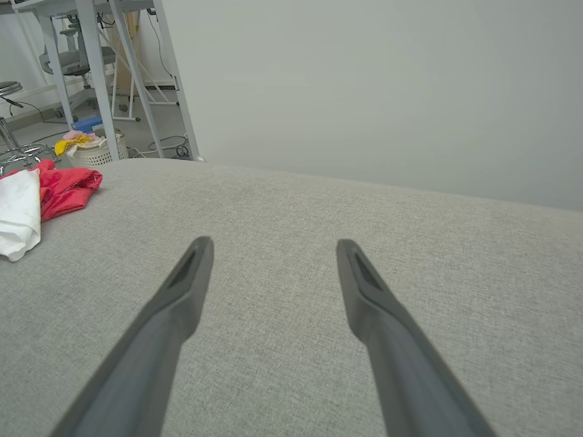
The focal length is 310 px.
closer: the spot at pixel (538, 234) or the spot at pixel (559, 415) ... The spot at pixel (559, 415)
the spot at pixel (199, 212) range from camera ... 36.2 centimetres
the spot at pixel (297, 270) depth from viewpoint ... 26.9 centimetres
